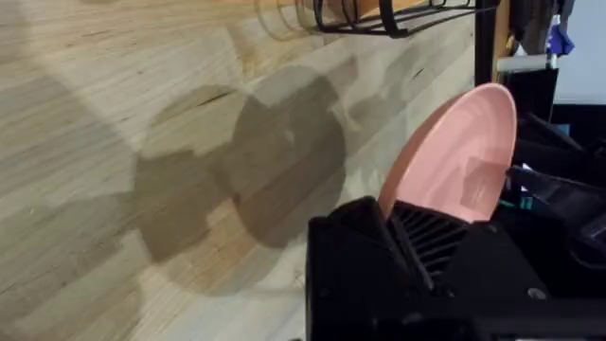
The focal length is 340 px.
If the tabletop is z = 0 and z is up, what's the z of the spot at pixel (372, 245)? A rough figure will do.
0.17 m.

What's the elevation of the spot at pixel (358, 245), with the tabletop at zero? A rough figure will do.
0.17 m.

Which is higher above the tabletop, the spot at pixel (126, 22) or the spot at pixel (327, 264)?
The spot at pixel (327, 264).

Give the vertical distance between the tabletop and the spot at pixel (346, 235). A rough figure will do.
0.16 m.

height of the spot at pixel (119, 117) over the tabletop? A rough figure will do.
0.00 m.

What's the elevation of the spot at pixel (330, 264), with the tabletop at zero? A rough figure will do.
0.17 m.

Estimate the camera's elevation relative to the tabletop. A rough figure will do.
0.22 m.

